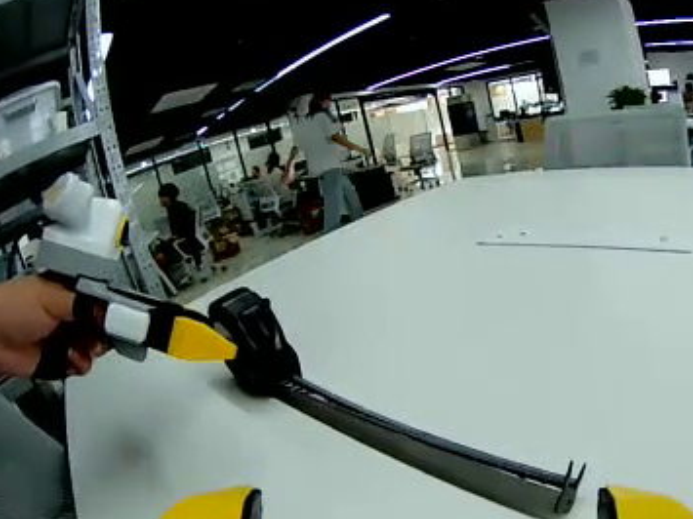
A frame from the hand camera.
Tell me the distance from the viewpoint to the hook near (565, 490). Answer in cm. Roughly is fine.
About 14 centimetres.
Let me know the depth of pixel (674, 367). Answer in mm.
About 196 millimetres.
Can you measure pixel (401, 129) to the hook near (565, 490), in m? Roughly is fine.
About 5.61 metres.
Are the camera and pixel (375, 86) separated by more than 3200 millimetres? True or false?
True.
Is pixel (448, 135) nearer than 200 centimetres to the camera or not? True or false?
False.
